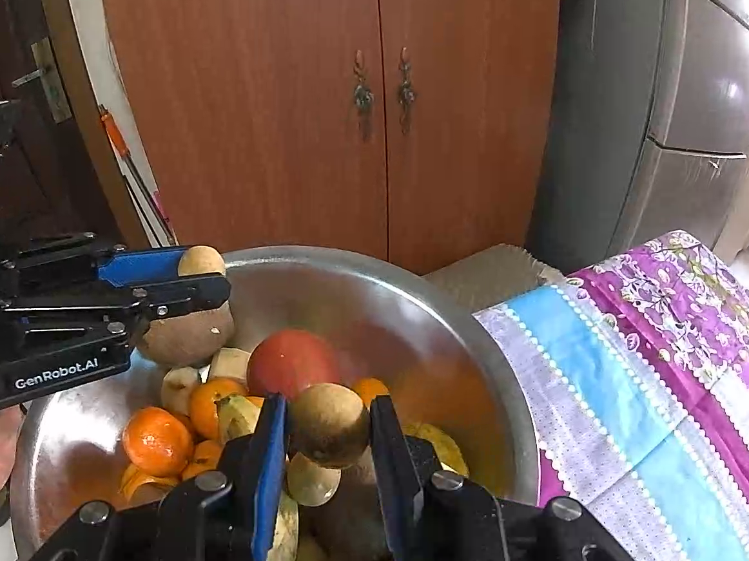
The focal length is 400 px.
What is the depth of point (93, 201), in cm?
100.7
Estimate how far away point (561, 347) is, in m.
0.289
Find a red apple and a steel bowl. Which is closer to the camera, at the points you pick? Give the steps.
Red apple: at (292, 361), depth: about 23.9 cm
Steel bowl: at (360, 263), depth: about 26.9 cm
Compare the depths: 23.9 < 26.9
Closer to the camera: red apple
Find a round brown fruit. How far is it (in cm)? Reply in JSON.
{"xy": [202, 259], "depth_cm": 19.2}
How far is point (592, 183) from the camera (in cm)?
72.1
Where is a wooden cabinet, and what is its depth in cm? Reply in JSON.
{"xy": [330, 91], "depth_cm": 57.8}
